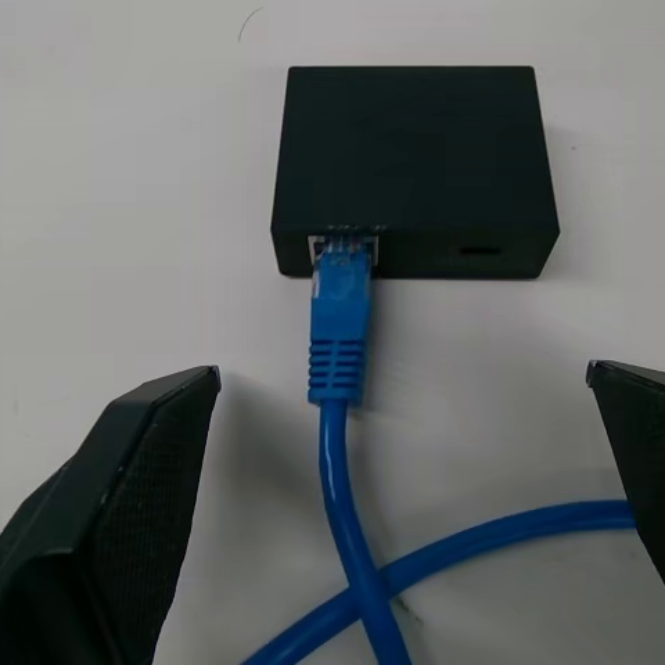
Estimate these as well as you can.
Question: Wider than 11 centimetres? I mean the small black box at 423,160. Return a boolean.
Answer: False

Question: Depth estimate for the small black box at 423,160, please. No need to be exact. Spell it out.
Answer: Eleven centimetres.

